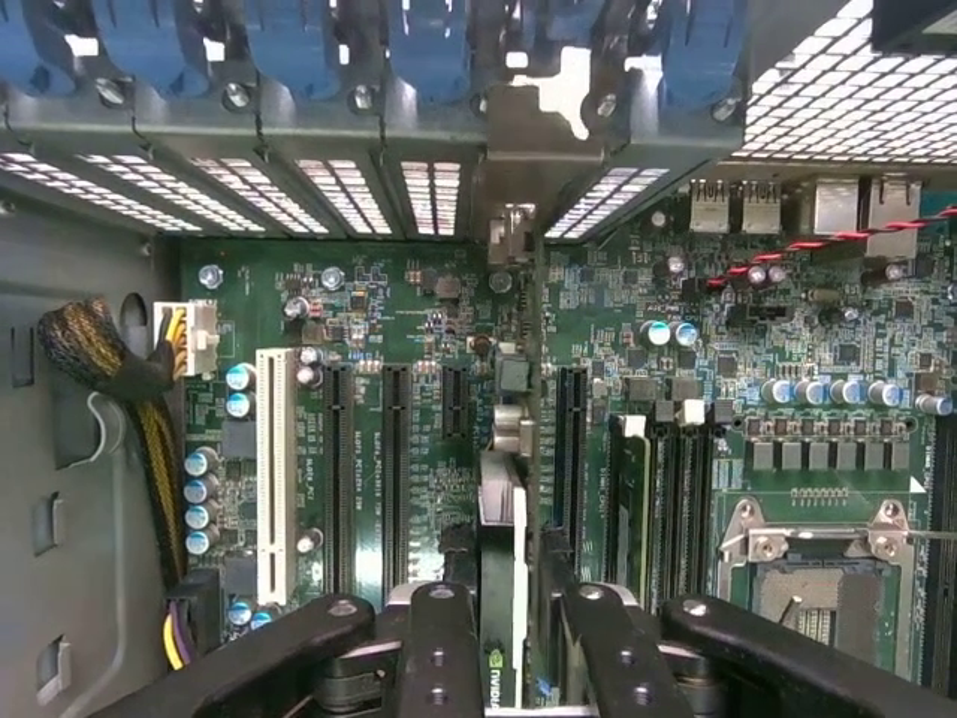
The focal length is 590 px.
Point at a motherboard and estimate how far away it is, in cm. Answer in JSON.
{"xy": [725, 440], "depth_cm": 21.4}
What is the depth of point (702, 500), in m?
0.21
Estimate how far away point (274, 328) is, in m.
0.20
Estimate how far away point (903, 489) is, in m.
0.22
